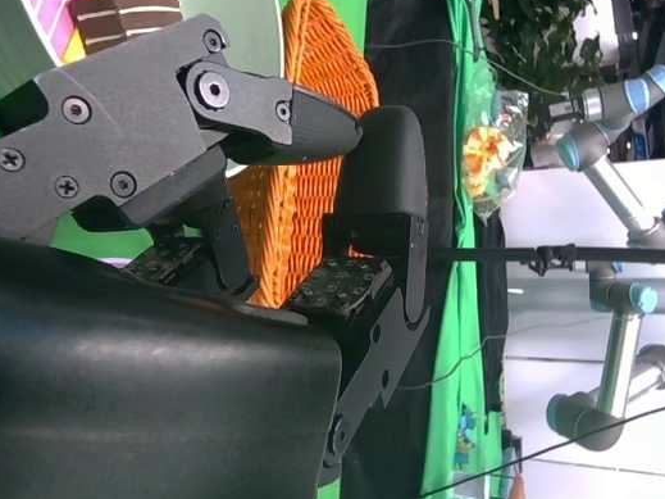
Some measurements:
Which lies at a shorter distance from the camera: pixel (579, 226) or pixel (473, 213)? Pixel (473, 213).
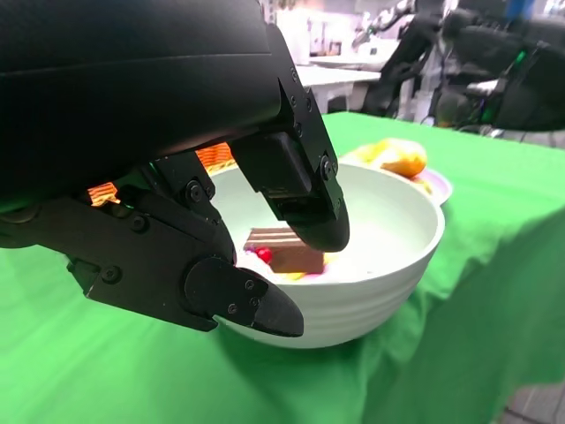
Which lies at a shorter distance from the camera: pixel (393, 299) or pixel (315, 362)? Pixel (393, 299).
